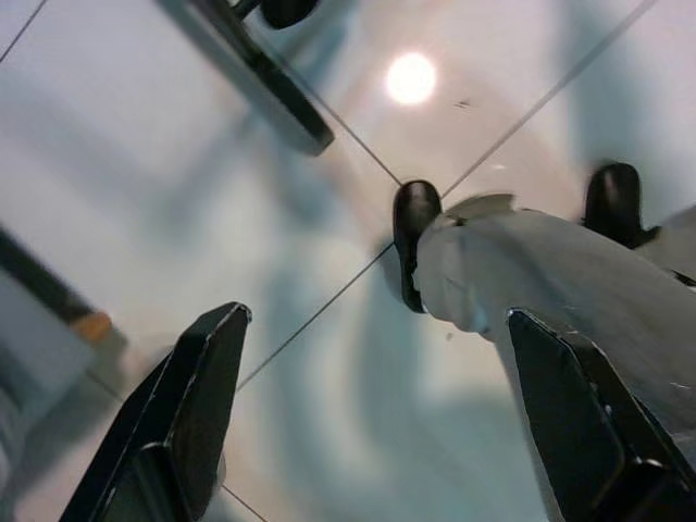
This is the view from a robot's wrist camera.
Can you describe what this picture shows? Two dark gripper jaws point down toward a glossy floor where a person in light trousers and black shoes is standing.
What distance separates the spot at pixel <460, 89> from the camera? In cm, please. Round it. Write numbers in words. fifty-eight centimetres
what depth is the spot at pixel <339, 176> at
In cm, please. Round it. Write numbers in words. sixty-one centimetres
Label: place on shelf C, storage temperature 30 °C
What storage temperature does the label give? The label gives a storage temperature of 30 °C.
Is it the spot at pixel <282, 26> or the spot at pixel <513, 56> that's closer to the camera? the spot at pixel <282, 26>
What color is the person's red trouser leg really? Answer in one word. Grey
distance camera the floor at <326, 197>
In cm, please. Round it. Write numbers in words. sixty-two centimetres
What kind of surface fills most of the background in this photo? It is a pale, shiny tiled floor with thin dark lines between the tiles.
